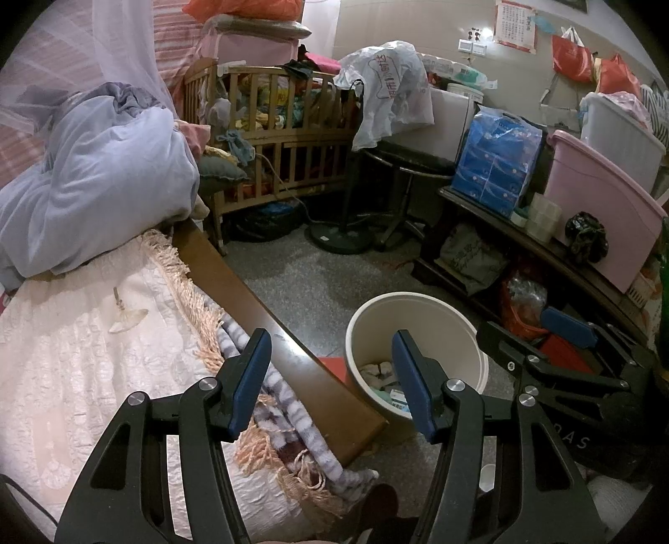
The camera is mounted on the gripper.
bin position in the image: (418,306)
small pale scrap in frame: Yep.
